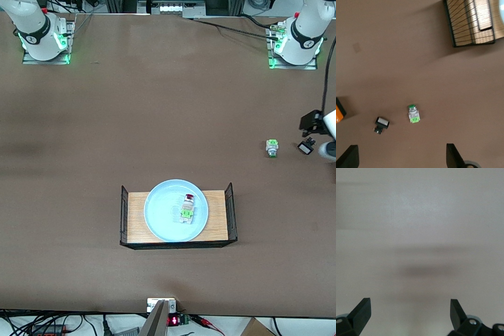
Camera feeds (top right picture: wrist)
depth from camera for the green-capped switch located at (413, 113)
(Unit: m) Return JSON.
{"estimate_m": 0.547}
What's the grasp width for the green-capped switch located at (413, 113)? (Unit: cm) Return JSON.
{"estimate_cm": 3.8}
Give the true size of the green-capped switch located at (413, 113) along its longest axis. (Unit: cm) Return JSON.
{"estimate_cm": 6.8}
